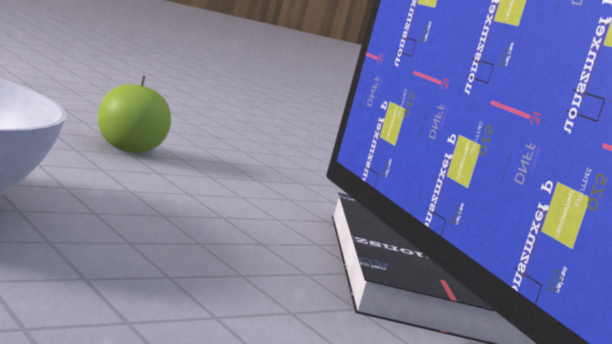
Who's closer to the camera, the spot at pixel column 384, row 314 or the spot at pixel column 565, row 338? Answer in a sentence.
In this photo, of the spot at pixel column 384, row 314 and the spot at pixel column 565, row 338, the one closer to the camera is the spot at pixel column 565, row 338.

Based on this photo, what's the distance between the spot at pixel column 500, row 22 and the spot at pixel column 565, row 338 (m)? Answer in a sentence.
As the crow flies, the spot at pixel column 500, row 22 to the spot at pixel column 565, row 338 is 0.124 meters.

The spot at pixel column 74, row 51 is how far from the camera (m)? Answer in a sentence.
The range from the camera to the spot at pixel column 74, row 51 is 1.324 meters.

please estimate depth for the spot at pixel column 238, row 73
Report lengths in m. Answer in a sentence.
In camera coordinates, the spot at pixel column 238, row 73 has a depth of 1.619 meters.

I'm wondering how far the spot at pixel column 74, row 51 is from the spot at pixel column 238, row 73. Report lengths in m. Answer in a sentence.
Measured point to point, the spot at pixel column 238, row 73 and the spot at pixel column 74, row 51 are 0.378 meters apart.

